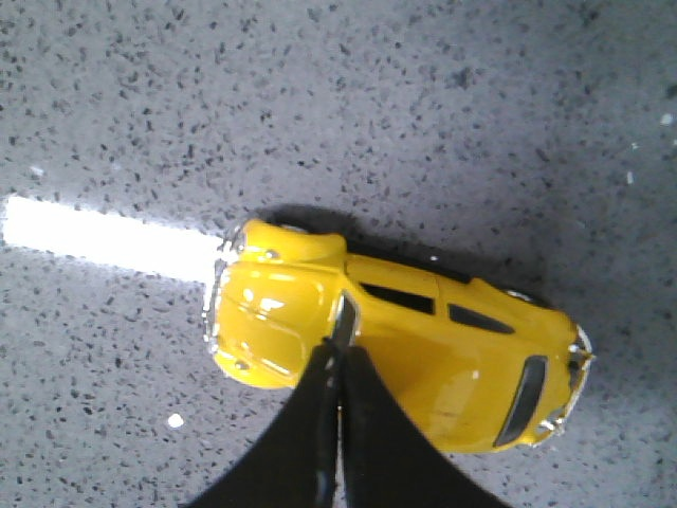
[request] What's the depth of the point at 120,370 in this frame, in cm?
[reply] Estimated at 17.1 centimetres.
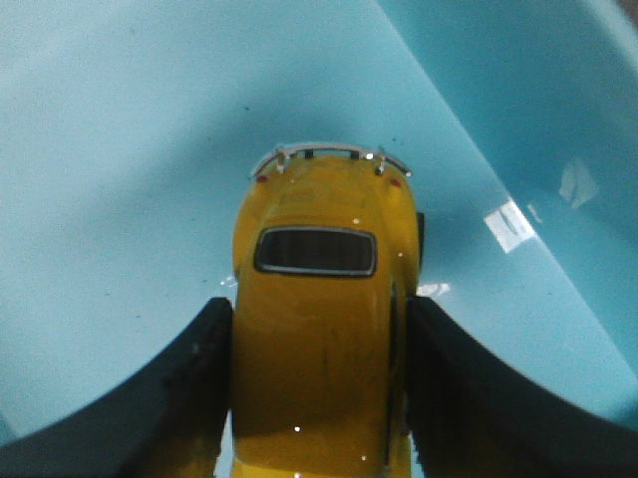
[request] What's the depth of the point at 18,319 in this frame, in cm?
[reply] Estimated at 19.8 centimetres.
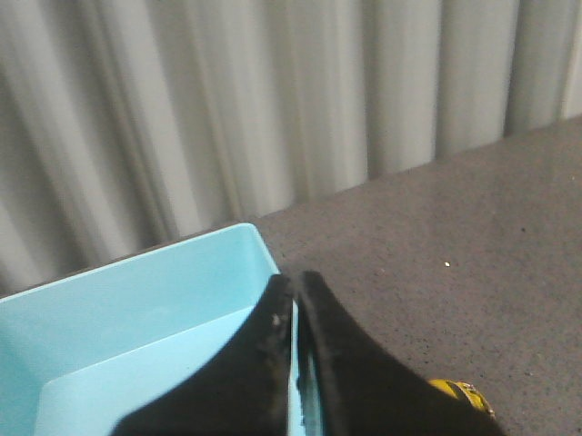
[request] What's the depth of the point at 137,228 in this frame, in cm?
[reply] Estimated at 61.8 centimetres.
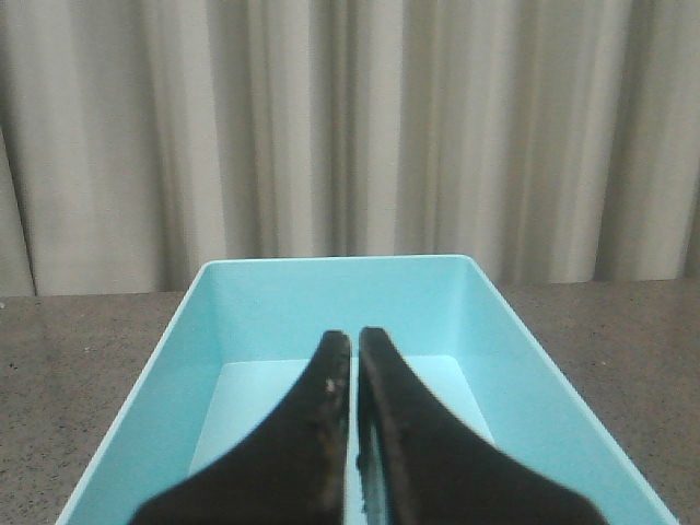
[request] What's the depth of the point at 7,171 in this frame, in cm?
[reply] Estimated at 60.9 centimetres.
